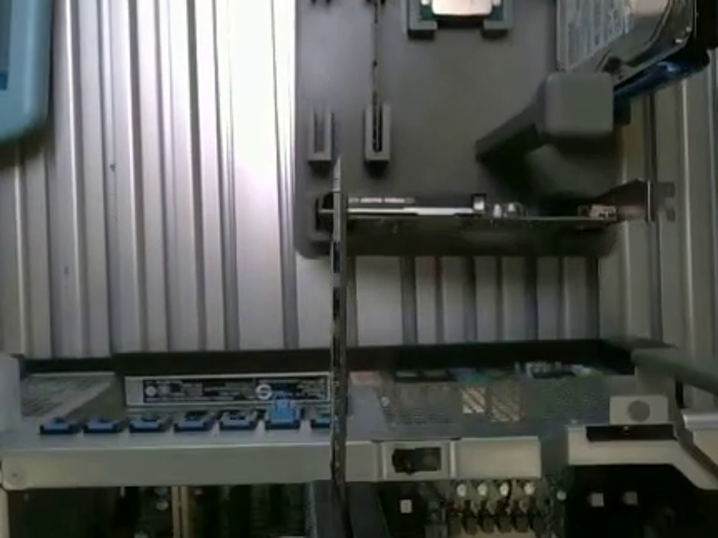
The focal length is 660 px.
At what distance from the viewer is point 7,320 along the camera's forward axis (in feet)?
1.39

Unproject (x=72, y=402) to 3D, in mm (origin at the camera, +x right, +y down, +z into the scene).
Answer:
(-158, 74, 347)

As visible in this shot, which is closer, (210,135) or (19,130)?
(19,130)

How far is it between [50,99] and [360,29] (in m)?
0.21

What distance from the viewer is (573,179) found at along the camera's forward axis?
0.44m

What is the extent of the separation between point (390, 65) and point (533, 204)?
129mm

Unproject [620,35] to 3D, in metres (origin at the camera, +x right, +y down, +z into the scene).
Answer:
(0.131, -0.117, 0.340)

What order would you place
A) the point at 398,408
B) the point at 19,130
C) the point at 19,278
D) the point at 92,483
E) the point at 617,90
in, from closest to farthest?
the point at 92,483 < the point at 398,408 < the point at 617,90 < the point at 19,130 < the point at 19,278

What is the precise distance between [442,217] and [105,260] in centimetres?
22.6

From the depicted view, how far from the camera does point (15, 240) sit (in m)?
0.42

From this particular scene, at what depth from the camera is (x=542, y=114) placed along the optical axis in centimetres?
30.1

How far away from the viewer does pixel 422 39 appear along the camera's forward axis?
0.43 meters

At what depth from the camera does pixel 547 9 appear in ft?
1.42

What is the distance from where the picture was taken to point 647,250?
45.1cm

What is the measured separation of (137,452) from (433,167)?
26.0 cm

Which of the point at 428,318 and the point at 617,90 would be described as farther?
the point at 428,318

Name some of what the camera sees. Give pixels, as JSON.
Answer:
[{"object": "ram", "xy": [337, 332]}]

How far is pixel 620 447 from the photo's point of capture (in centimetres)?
29.2
